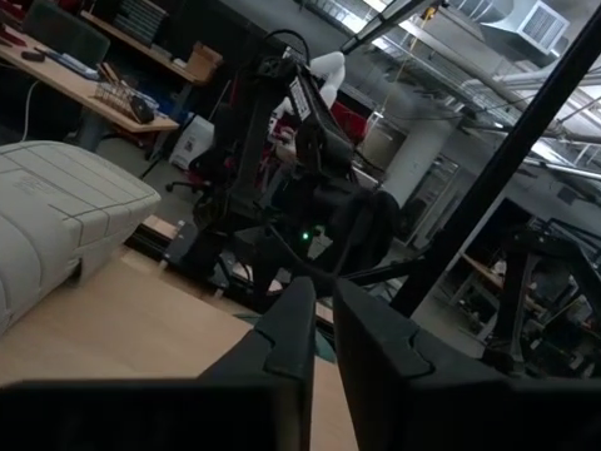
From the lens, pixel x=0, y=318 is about 7.8 in away.
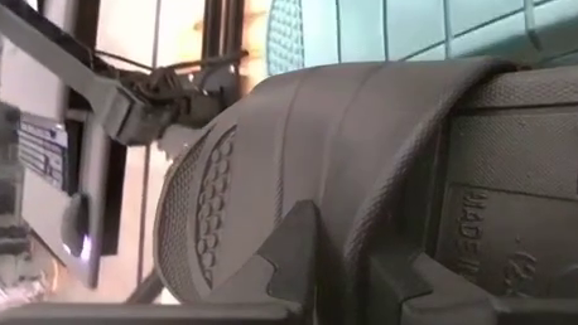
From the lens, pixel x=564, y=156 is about 3.2 in away.
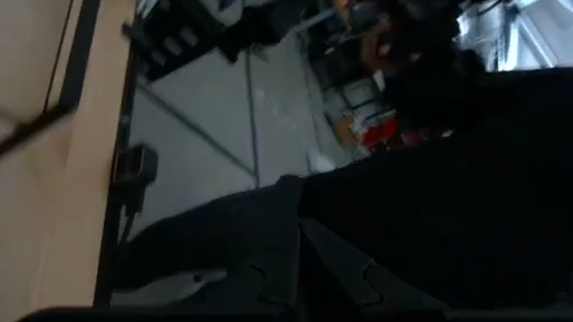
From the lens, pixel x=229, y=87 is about 124.1 in away.
